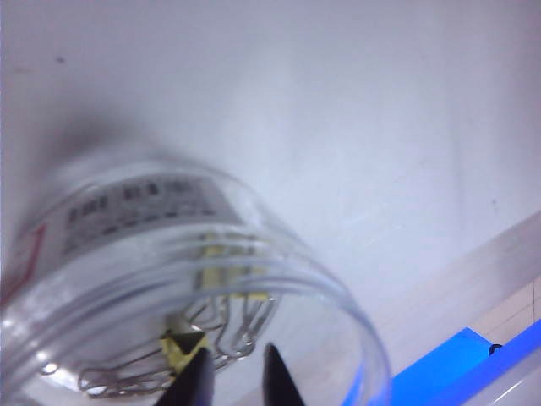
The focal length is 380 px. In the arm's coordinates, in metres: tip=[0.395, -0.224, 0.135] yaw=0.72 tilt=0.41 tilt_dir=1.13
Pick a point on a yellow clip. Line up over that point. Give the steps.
Yellow clip: at (181, 348)
Going straight down, the gripper lands at: (207, 277)
Gap right in the image ≈ -0.011 m
Gap up in the image ≈ -0.025 m
Image right, in the arm's axes = (cos(yaw), sin(yaw)) = (cos(0.72), sin(0.72)) = (0.752, 0.659)
Image up, in the arm's axes = (-sin(yaw), cos(yaw)) = (-0.659, 0.752)
Move = gap right × image right + gap up × image up = -0.011 × (0.752, 0.659) + (-0.025) × (-0.659, 0.752) = (0.008, -0.026) m
Target = tip + move = (0.395, -0.224) + (0.008, -0.026) = (0.403, -0.250) m
Length of the move = √(0.008² + (-0.026)²) = 0.027 m
Already lined up (within 0.02 m)? 0.027 ≥ 0.02, so no
